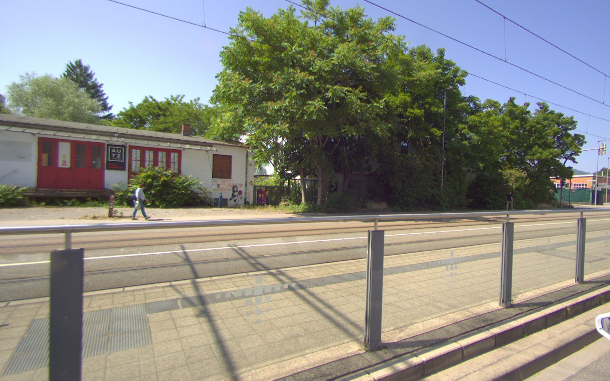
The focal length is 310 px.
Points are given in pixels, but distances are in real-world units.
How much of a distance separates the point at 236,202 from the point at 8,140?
12.6 meters

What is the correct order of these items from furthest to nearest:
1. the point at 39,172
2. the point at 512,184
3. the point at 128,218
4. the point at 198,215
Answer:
the point at 512,184 → the point at 39,172 → the point at 198,215 → the point at 128,218

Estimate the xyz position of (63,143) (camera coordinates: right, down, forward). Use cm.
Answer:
(-1359, -266, 1743)

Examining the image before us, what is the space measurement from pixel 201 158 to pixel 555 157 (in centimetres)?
3559

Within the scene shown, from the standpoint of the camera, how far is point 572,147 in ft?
109

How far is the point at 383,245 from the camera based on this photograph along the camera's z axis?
779 cm

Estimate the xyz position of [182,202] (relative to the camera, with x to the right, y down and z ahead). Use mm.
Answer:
(-7770, 584, 19423)

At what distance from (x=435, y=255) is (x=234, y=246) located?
4.33 m

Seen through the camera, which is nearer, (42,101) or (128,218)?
(128,218)

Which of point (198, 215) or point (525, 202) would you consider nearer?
point (198, 215)

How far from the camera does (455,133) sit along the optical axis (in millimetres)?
24625

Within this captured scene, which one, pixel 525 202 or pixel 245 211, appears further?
pixel 525 202

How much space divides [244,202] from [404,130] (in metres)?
14.7

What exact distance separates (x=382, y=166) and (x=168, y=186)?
45.4ft

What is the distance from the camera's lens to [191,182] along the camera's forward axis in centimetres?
1936

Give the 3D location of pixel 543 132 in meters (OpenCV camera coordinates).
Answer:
(22.97, -5.61, 30.38)

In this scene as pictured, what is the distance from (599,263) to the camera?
5791mm

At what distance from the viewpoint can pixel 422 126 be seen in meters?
24.4

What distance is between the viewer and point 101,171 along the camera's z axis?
18.4 m

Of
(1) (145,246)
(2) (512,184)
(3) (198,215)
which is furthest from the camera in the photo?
(2) (512,184)

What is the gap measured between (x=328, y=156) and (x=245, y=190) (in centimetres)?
714

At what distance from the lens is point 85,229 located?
34.2 feet

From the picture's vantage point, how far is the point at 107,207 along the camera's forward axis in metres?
16.3
